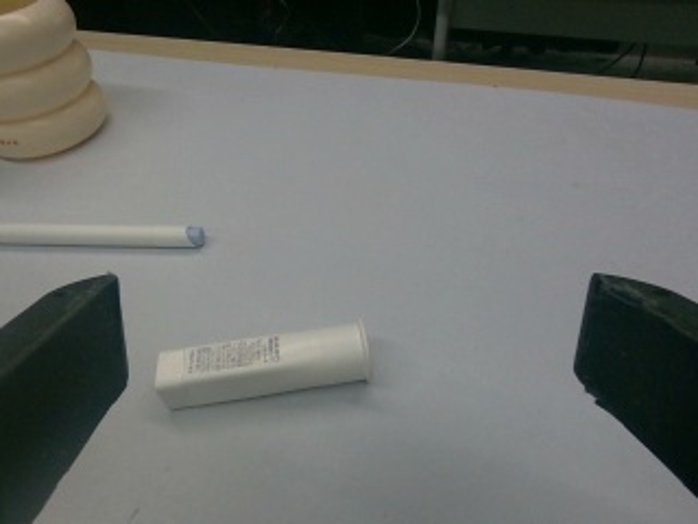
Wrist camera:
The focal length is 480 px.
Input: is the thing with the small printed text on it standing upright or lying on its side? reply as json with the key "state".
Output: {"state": "lying on its side"}
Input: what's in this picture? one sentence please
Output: a gripper's two dark jaws over a pale tabletop with a small white tube with printed text, a thin white stick with a bluish end, and part of a cream ringed container in the corner.
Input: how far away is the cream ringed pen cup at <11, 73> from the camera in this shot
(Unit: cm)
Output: 29.8cm.
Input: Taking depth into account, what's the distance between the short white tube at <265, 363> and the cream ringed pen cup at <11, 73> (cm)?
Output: 27.9cm.
